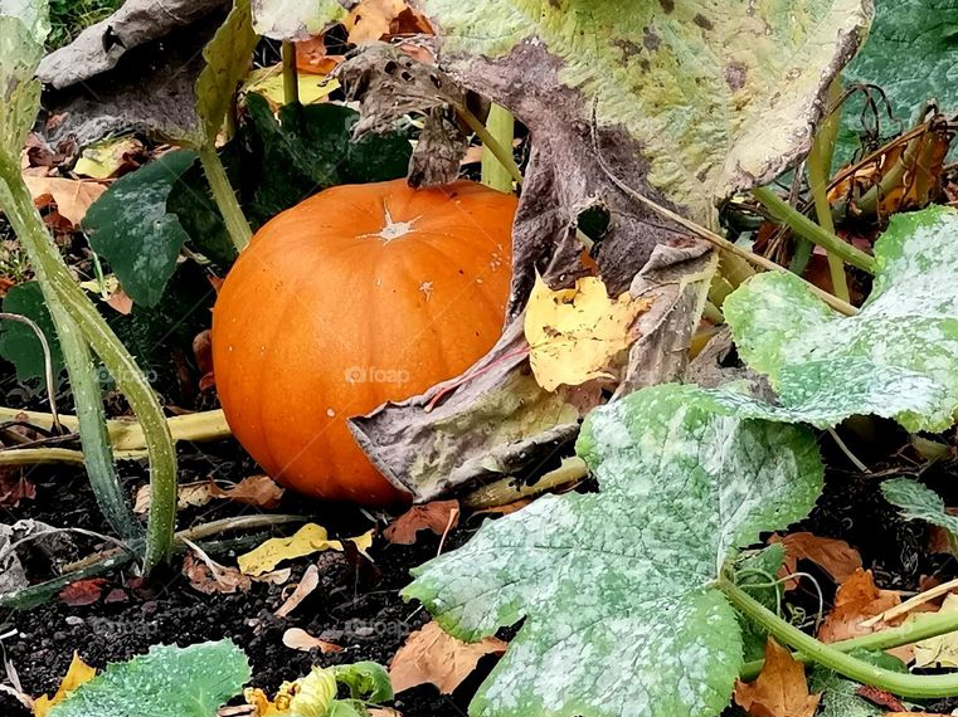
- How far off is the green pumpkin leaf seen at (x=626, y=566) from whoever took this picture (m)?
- around 1.37 meters
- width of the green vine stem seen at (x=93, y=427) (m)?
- around 0.02 meters
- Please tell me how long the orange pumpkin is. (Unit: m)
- around 0.28 meters
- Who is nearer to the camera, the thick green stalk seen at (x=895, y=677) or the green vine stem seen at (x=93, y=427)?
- the thick green stalk
